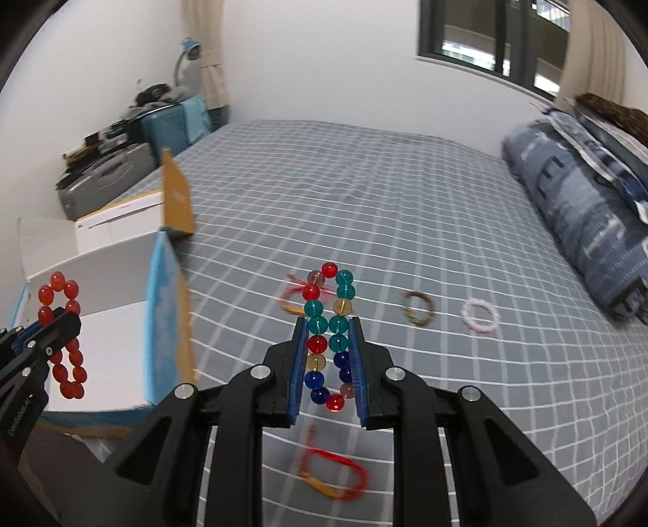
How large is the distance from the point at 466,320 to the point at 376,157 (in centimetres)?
69.9

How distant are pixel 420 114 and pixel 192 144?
1090mm

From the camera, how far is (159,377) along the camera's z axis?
0.535 feet

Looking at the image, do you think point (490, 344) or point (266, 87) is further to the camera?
point (266, 87)

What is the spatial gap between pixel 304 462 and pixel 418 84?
123.7 centimetres

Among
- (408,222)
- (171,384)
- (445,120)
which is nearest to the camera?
(171,384)

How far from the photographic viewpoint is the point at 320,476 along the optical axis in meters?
0.18

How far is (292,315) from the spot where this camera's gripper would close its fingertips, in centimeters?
21.6

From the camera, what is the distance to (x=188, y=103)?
0.88 meters

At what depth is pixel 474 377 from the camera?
263mm

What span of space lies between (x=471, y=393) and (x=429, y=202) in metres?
0.66

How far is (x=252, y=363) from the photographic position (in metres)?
0.28

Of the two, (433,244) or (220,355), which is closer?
(220,355)

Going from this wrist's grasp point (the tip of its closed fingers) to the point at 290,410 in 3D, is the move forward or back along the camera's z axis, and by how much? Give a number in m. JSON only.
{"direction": "back", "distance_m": 0.066}

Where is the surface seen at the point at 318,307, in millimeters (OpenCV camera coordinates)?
(-6, 22, 124)

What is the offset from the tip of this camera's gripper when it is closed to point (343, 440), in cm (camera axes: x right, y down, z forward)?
(1.2, 14.9, 8.5)

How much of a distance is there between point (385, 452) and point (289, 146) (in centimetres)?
98.5

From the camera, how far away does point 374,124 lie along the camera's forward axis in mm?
1010

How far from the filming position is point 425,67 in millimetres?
765

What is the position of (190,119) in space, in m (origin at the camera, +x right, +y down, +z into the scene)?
(-0.682, -0.700, 0.918)

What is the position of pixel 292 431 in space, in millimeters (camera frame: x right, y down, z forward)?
(-41, 178, 220)

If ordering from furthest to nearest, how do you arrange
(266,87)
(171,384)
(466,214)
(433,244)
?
(266,87) > (466,214) > (433,244) > (171,384)

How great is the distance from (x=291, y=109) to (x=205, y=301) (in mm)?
1090

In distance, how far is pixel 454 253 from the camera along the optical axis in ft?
1.55

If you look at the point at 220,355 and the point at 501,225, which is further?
the point at 501,225

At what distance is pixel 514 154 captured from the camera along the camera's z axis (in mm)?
754

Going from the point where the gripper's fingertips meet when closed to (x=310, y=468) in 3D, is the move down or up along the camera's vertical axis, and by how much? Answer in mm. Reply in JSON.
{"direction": "down", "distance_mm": 170}
